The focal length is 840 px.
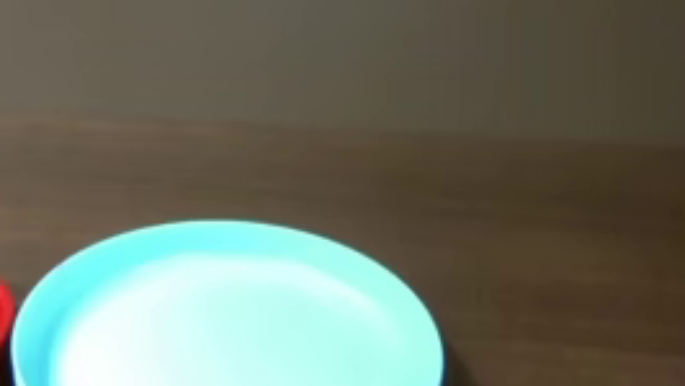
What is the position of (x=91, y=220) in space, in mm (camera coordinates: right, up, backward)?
(-151, -16, -488)

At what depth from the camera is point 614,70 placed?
0.64 metres

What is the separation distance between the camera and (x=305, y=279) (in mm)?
434

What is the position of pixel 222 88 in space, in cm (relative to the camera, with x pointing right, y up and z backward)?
(-9.1, 7.8, -61.8)

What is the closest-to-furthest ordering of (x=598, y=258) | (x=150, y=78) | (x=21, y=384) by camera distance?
(x=21, y=384) → (x=598, y=258) → (x=150, y=78)

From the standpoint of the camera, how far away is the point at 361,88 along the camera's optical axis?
2.064ft

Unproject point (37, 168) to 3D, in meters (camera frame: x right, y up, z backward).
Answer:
(-0.204, 0.016, -0.537)

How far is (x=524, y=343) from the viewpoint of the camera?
17.03 inches

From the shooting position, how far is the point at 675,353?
44.0cm

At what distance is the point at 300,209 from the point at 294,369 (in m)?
0.16

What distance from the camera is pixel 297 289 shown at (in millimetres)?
430

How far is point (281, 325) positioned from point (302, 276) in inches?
1.46

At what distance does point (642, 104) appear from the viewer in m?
0.66

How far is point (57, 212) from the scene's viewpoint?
490 mm

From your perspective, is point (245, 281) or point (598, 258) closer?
point (245, 281)

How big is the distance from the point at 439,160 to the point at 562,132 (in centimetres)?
11.5

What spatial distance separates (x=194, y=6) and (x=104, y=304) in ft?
0.89

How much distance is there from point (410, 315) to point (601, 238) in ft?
0.62

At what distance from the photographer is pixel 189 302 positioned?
411 millimetres

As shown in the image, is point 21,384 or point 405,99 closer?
point 21,384

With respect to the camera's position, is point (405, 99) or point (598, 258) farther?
point (405, 99)

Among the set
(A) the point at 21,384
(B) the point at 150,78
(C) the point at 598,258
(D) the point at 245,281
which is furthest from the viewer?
(B) the point at 150,78

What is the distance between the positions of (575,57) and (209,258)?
0.34m
